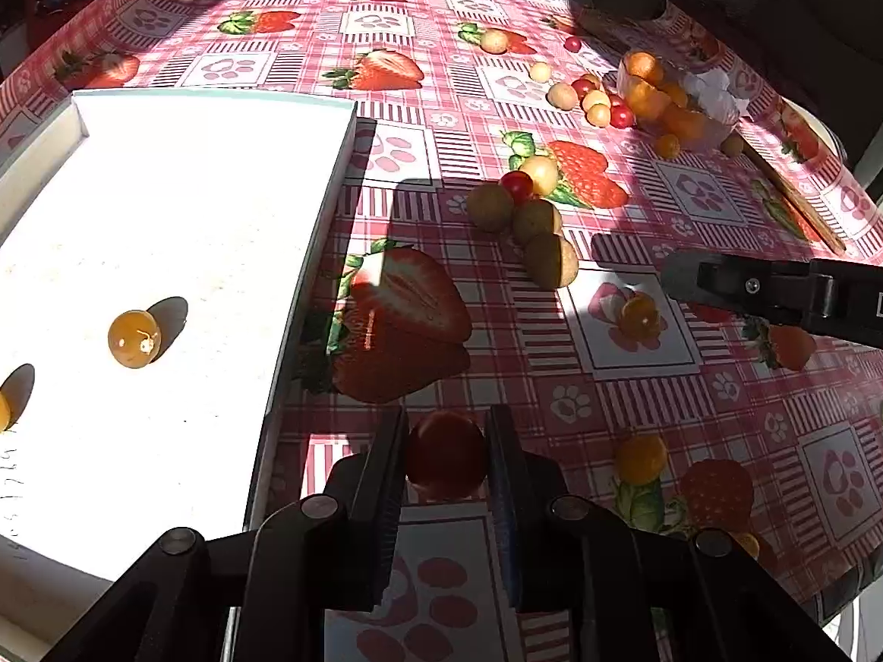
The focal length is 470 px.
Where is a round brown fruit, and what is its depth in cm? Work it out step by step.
Position in the image: (490, 205)
Edges: (490, 181), (490, 231)
Size in pixels = 231 - 181 = 50 px
Real size ~ 2.6 cm
Depth = focal length * real size / size in pixels = 470 * 2.6 / 50 = 24.4 cm
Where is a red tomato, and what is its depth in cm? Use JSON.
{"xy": [443, 455], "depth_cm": 10.9}
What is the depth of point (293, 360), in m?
0.178
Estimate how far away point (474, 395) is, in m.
0.186
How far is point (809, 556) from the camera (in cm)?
15.3
